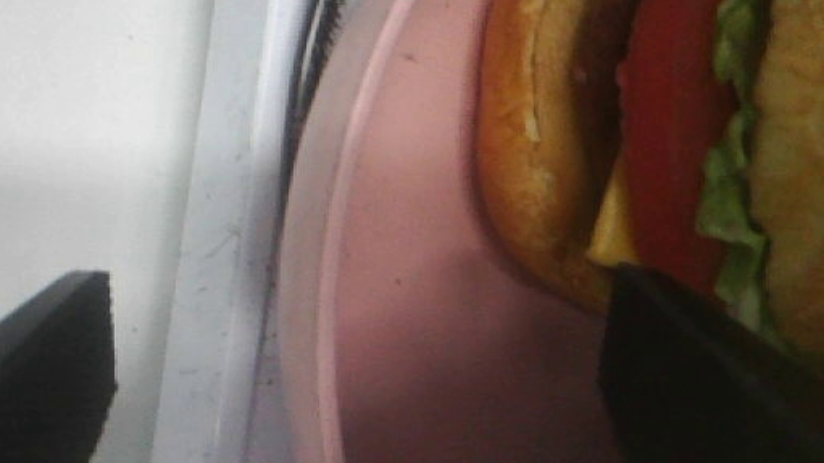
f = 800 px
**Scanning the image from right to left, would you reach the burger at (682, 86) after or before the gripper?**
before

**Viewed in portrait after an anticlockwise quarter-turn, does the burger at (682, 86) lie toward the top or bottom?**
top

